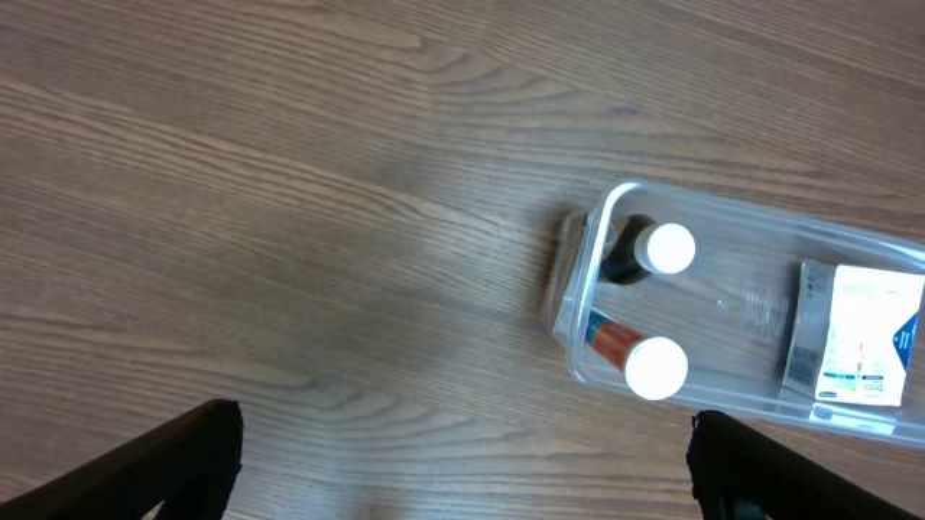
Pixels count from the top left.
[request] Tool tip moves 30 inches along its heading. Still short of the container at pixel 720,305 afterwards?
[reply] No.
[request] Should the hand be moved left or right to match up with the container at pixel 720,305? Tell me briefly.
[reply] I'm going with right.
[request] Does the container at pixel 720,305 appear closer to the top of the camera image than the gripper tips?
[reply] Yes.
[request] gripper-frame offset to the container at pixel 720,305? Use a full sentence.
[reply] Shift 8.6 inches to the right, 5.4 inches down and 10.6 inches forward.
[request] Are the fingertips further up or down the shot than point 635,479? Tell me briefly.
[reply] The fingertips are further up in the shot.
